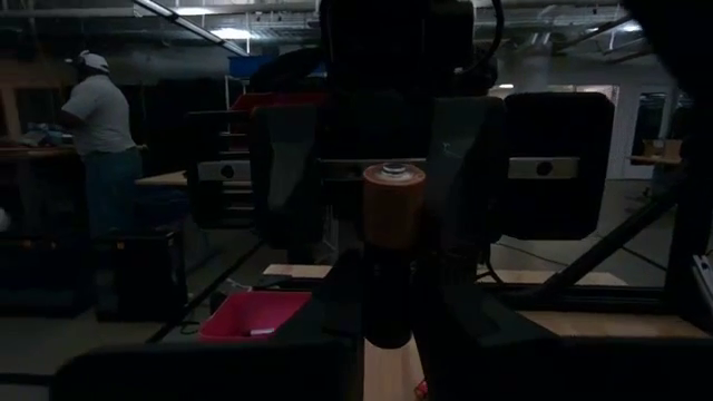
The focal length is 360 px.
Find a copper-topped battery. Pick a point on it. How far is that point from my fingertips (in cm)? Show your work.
Where the fingertips would meet: pixel (392, 266), depth ≈ 11.0 cm
Copper-topped battery: pixel (392, 206), depth ≈ 8.9 cm
Ahead = object depth − fingertip depth = 8.9 − 11.0 = -2.1 cm
Right of the fingertips ≈ -0.2 cm
Down from the fingertips ≈ -1.8 cm
Straight-line distance = √(ahead² + right² + down²) = √((-2.1)² + (-0.2)² + (-1.8)²) = 2.8 cm
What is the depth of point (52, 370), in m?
1.730
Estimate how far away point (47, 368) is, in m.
1.739
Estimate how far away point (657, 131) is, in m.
4.664
